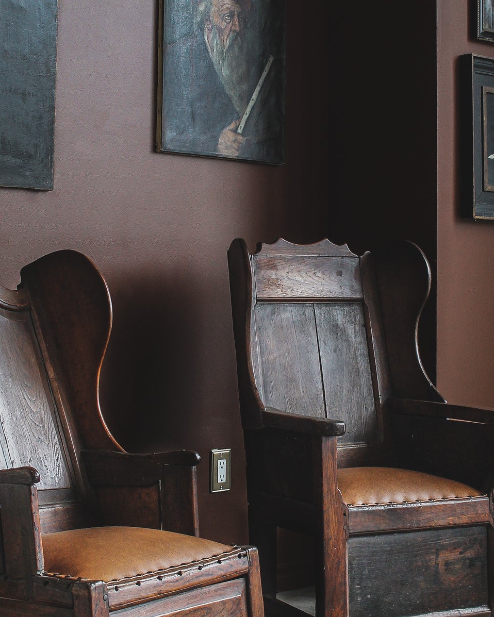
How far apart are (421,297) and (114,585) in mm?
1467

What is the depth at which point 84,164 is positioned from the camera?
3213mm

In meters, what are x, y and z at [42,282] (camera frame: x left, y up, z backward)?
(0.56, 0.07, -2.89)

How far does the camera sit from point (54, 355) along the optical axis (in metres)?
2.89

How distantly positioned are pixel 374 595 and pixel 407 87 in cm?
176

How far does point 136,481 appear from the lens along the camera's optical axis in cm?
272

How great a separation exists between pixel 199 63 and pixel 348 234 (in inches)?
32.8

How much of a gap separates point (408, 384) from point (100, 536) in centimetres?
125

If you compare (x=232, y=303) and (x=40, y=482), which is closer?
(x=40, y=482)

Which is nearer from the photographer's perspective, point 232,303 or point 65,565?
point 65,565

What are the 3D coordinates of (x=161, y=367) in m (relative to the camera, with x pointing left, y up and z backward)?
(0.28, -0.19, -3.39)

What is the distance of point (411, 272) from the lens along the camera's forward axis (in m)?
3.30

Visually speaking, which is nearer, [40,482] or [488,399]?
[40,482]

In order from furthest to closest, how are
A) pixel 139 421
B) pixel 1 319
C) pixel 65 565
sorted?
pixel 139 421 > pixel 1 319 > pixel 65 565

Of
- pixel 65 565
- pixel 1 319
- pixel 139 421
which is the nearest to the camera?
pixel 65 565

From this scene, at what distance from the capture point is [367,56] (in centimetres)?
373

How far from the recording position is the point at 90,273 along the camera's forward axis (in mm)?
2795

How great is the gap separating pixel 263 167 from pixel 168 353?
754 millimetres

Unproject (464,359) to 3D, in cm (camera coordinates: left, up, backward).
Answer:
(-75, -17, -364)

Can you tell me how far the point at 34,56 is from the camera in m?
3.08

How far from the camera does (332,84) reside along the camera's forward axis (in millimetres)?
3852

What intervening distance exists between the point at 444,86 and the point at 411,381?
40.6 inches

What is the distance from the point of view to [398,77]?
3659 millimetres
